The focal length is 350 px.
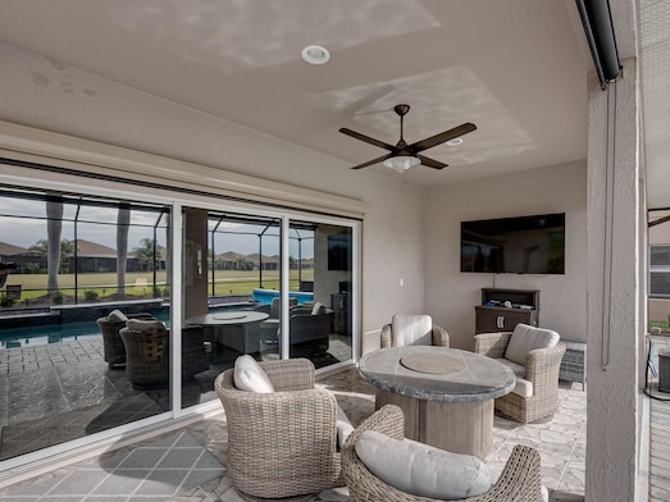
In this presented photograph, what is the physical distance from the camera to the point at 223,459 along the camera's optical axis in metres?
2.79

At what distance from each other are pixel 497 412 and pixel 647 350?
107 inches

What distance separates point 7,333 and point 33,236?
2.42ft

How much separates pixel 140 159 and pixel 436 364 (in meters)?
3.05

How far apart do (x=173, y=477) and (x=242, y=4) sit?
10.5ft

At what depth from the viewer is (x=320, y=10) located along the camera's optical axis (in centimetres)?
221

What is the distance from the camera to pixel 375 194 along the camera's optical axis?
570 cm

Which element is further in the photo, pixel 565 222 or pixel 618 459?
pixel 565 222

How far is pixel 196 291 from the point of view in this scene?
3.70 metres

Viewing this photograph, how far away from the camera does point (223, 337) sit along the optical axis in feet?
13.3

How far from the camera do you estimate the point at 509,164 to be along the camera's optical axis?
5.22 meters

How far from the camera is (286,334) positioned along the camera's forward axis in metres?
4.42

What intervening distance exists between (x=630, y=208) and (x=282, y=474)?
101 inches

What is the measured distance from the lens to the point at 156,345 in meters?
3.42

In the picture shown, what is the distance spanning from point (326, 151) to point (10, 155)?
3.14 metres

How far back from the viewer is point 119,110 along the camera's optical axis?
3154 mm

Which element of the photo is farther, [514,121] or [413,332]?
[413,332]

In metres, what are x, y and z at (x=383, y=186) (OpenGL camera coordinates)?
(0.82, 1.04, -5.84)

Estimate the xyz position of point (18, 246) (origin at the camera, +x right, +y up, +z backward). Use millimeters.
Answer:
(-2333, 19, -2728)

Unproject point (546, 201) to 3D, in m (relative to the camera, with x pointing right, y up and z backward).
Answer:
(3.24, 0.74, -5.28)

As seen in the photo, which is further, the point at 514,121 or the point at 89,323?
the point at 514,121

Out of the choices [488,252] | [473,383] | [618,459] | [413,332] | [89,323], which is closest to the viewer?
[618,459]

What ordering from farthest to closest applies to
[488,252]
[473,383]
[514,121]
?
[488,252]
[514,121]
[473,383]
